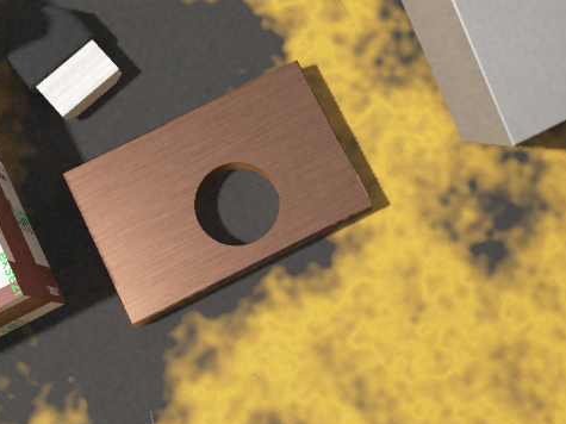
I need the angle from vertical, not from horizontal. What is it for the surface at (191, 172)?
Roughly 90°
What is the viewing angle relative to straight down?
Roughly 10°
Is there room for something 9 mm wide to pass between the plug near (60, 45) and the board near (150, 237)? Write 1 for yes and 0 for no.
1
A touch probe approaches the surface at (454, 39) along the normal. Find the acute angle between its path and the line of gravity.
Roughly 90°
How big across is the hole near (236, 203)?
Roughly 27 mm
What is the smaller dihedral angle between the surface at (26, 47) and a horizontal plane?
Roughly 2°
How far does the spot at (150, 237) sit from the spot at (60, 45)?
Roughly 69 mm
